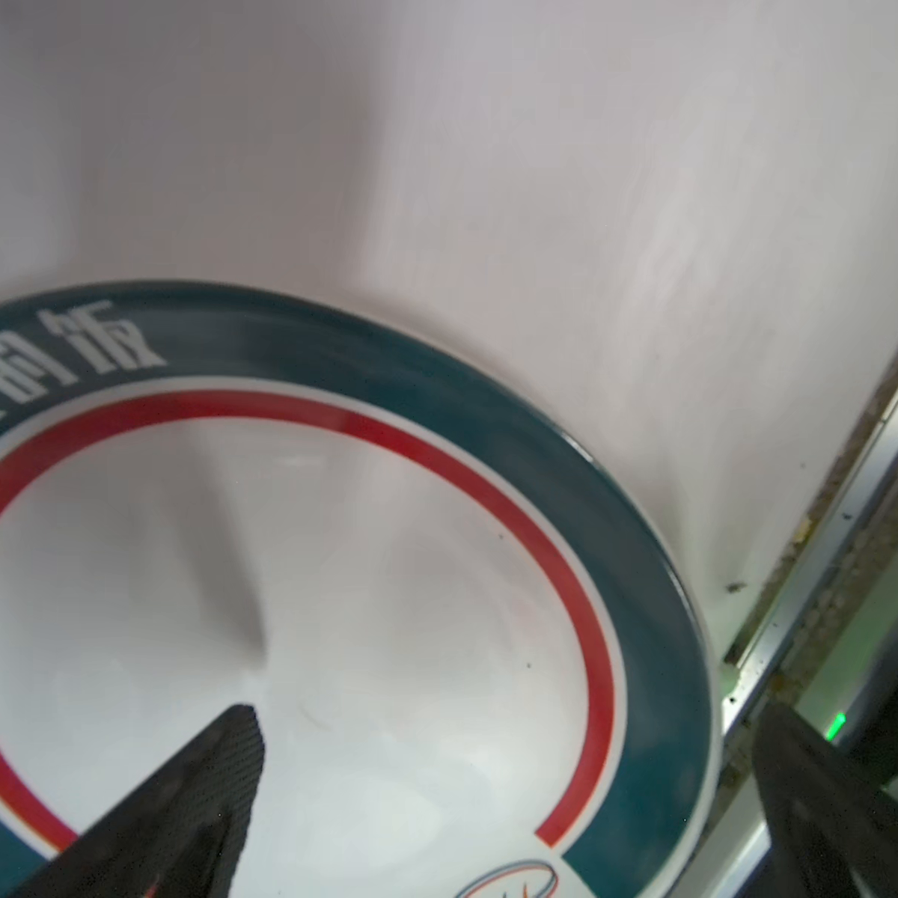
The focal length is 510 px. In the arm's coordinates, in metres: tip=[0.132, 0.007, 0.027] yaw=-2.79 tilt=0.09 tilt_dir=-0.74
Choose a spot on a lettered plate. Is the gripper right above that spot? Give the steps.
Lettered plate: at (150, 503)
Spot straight below the gripper: (507, 647)
Error right in the picture ≈ -0.070 m
Error up in the picture ≈ 0.034 m
Picture right, in the arm's axes = (cos(yaw), sin(yaw)) = (cos(-2.79), sin(-2.79)) = (-0.939, -0.344)
Picture up, in the arm's axes = (-sin(yaw), cos(yaw)) = (0.344, -0.939)
Move = error right × picture right + error up × picture up = -0.070 × (-0.939, -0.344) + 0.034 × (0.344, -0.939) = (0.077, -0.008) m
New position = tip + move = (0.132, 0.007) + (0.077, -0.008) = (0.209, -0.001) m
Length of the move = √(0.077² + (-0.008)²) = 0.077 m
Lined up (within 0.02 m)? 0.077 ≥ 0.02, so no
